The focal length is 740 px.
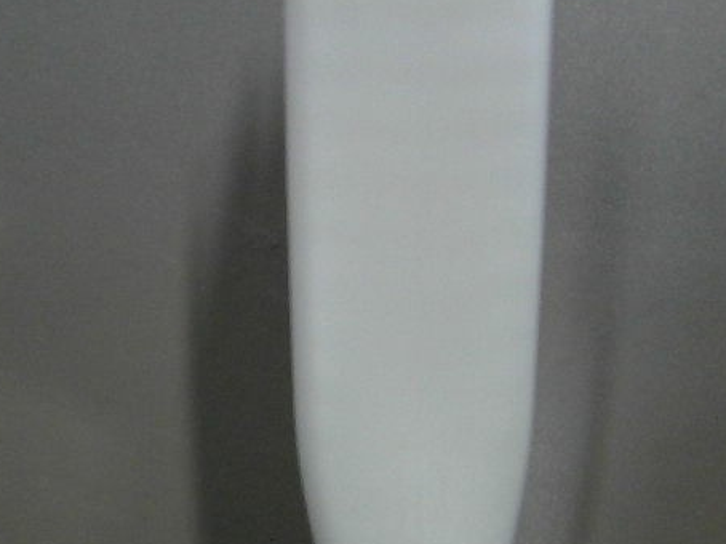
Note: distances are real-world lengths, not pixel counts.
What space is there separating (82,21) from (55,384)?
11.3 centimetres

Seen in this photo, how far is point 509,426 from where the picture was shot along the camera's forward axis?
4.78 inches

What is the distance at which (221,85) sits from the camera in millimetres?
227

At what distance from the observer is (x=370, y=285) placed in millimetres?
116

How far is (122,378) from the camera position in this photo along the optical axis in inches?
9.06

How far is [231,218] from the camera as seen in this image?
22.8cm

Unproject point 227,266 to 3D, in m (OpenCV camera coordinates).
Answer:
(-0.042, -0.002, 0.229)

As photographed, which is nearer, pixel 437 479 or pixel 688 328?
pixel 437 479

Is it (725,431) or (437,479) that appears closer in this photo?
(437,479)

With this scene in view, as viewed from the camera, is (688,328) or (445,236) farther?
(688,328)

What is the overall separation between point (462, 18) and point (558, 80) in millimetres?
123

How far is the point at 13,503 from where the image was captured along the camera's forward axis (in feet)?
0.760

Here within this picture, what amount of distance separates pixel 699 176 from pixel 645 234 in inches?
0.92

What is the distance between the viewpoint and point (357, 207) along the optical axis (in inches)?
4.53

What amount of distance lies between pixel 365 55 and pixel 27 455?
18.4 centimetres

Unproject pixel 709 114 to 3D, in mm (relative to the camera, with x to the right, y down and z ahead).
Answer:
(103, -47, 227)

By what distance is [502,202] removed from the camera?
11.7cm

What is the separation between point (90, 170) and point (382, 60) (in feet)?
0.475

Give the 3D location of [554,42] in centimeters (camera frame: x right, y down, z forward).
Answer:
(5.7, -6.9, 22.8)

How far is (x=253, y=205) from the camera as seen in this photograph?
0.228 meters

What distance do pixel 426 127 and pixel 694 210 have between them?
0.474 feet
